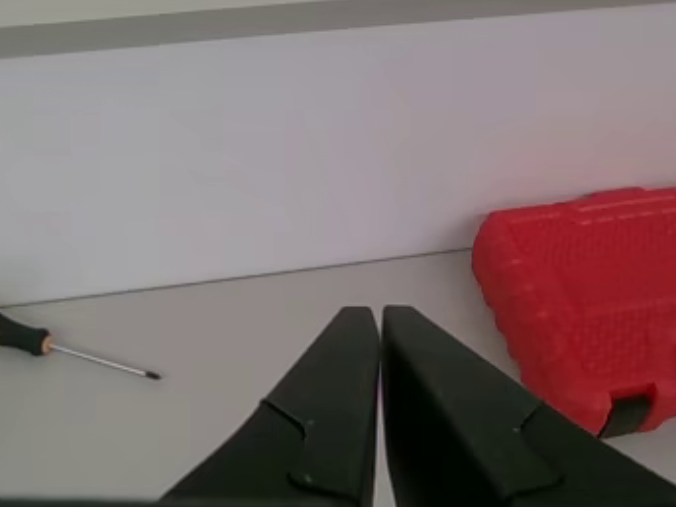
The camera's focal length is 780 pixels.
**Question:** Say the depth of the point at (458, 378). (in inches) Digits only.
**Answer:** 3.2

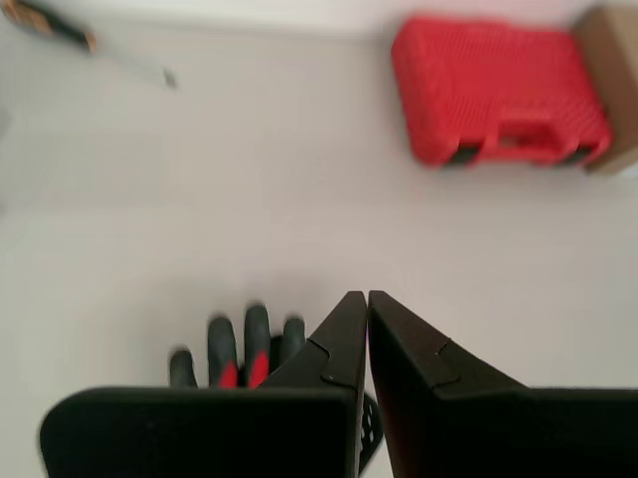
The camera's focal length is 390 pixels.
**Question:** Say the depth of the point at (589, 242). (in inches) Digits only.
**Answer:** 22.0

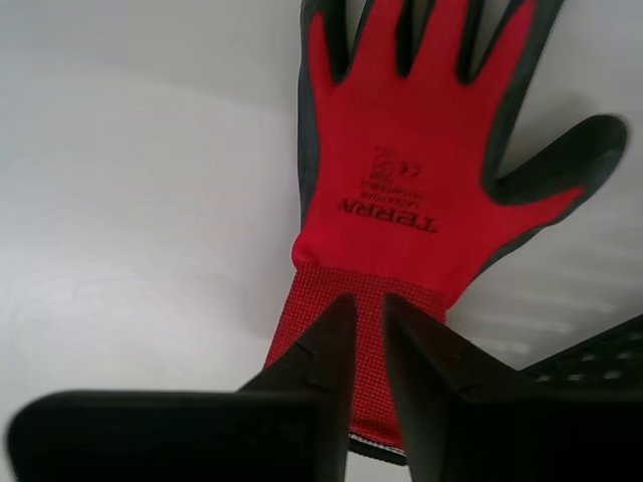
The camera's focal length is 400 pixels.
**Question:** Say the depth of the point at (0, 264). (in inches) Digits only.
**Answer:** 10.0

